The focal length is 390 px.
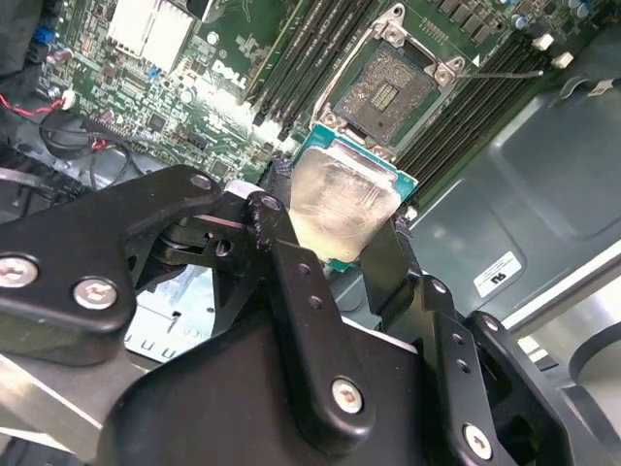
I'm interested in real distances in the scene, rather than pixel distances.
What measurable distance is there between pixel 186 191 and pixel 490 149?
0.269m

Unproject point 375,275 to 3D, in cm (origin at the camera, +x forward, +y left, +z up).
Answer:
(14.3, -2.5, -1.6)

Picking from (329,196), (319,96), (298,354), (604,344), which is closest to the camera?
(298,354)

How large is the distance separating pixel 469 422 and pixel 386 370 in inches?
0.71

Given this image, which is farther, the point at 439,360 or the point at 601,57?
the point at 601,57

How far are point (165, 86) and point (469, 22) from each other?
21.4 centimetres

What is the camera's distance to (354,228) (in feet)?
0.495

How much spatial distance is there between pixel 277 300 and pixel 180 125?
255mm

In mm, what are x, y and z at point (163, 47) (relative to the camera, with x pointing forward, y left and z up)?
(256, 97, 124)

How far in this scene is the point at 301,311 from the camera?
0.074m

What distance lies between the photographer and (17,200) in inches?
9.87

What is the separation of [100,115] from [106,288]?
11.03 inches

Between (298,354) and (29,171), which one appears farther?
(29,171)

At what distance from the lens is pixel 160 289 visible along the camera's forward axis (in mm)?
304

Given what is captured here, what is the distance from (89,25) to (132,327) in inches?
8.77

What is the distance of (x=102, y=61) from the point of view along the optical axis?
0.885 feet

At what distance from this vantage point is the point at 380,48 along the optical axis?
259 millimetres

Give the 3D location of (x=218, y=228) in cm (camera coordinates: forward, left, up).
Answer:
(10.3, 2.4, 0.1)

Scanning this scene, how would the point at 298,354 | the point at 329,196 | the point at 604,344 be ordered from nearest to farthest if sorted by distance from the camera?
the point at 298,354 → the point at 329,196 → the point at 604,344

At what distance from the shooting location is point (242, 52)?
0.872 feet

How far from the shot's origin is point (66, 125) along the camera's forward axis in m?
0.297

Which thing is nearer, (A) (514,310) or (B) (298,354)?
(B) (298,354)

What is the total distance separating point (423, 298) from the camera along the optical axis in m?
0.112
